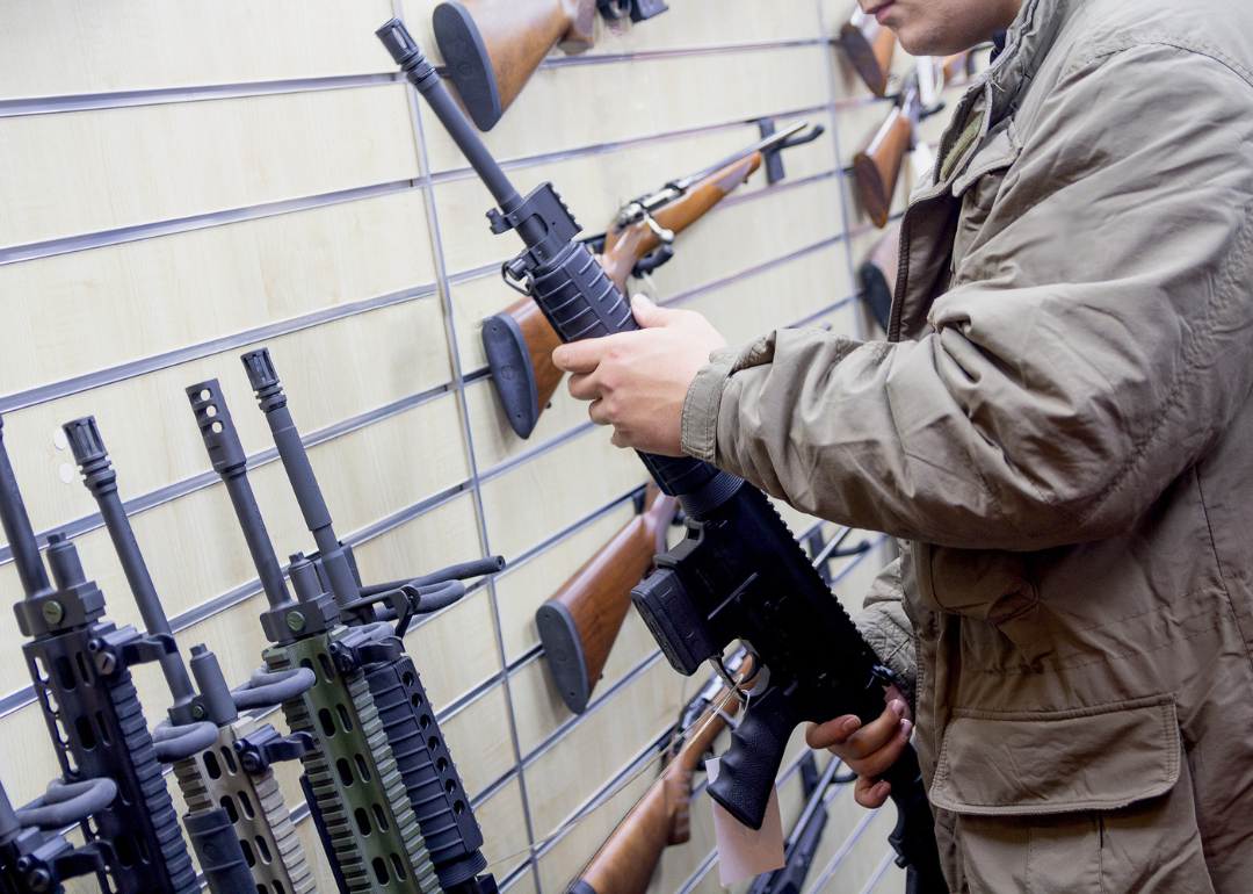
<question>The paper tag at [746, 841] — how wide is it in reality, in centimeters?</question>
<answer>Approximately 6.6cm.</answer>
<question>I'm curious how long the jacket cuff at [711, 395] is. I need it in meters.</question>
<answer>Approximately 0.112m.</answer>
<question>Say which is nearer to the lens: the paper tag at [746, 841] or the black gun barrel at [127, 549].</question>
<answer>The black gun barrel.</answer>
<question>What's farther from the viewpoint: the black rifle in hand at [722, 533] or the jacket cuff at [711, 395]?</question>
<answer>The black rifle in hand.</answer>
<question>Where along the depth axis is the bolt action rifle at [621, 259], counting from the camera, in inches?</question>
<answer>Approximately 67.0in.</answer>
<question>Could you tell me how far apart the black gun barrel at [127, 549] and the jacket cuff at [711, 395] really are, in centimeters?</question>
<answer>Approximately 44.5cm.</answer>
